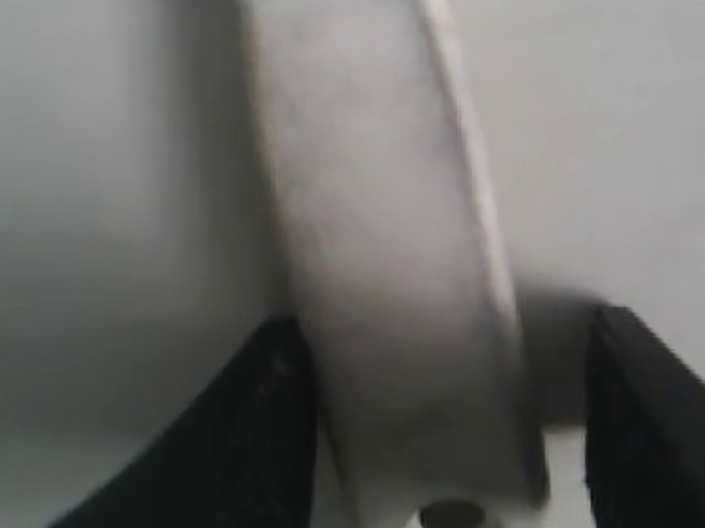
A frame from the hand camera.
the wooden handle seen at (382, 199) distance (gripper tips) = 3 centimetres
